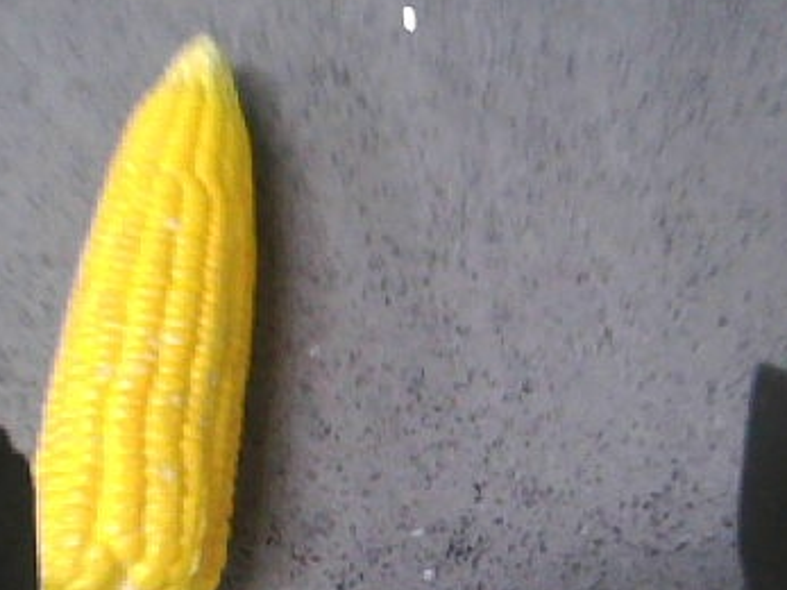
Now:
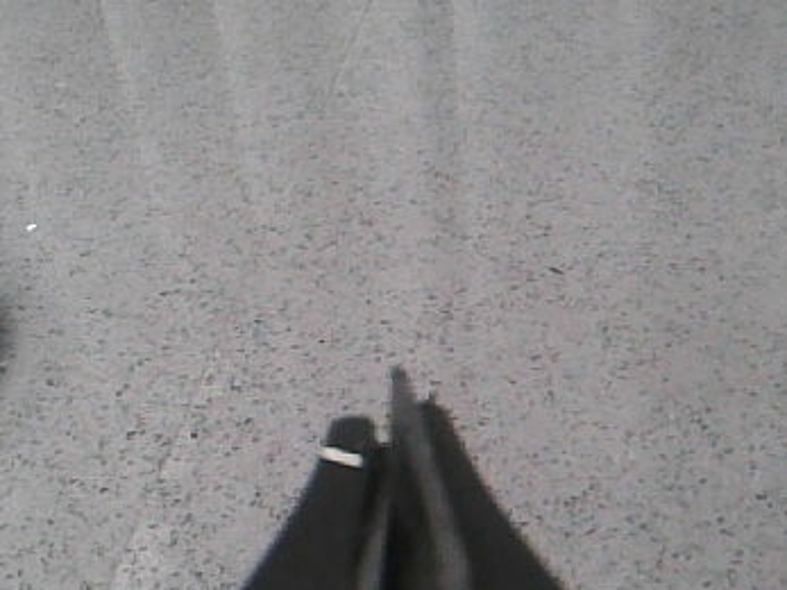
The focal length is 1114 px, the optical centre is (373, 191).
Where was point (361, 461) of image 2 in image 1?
on the gripper
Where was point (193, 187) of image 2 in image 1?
[116, 40]
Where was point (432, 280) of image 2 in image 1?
[435, 165]
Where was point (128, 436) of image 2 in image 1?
hidden
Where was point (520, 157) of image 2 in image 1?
out of view
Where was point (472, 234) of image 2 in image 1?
[477, 82]
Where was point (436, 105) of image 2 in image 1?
out of view
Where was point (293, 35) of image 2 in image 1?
out of view
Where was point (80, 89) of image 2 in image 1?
out of view
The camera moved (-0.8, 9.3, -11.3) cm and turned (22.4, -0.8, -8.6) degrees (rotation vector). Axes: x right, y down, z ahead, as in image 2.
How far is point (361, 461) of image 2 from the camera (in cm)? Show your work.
In image 1: it moves with the camera, so can't triangulate
Depth: about 10.0 cm
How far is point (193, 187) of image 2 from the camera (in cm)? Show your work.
In image 1: (116, 40)
Lens distortion: small
Without the rotation = (116, 40) rotated by (-22.4, 0.8, 8.6) degrees = (121, 444)
Disparity in y = 444 - 187 = 257 px
Pixels from centre = 444 - 191 = 253 px
Depth = (focal length * move down - pixels from centre * move ahead) / disparity = (1114 * 9.3 - 253 * (-11.3)) / 257 = (10360.2 - (-2858.9)) / 257 = 13219.1 / 257 = 51.4 cm
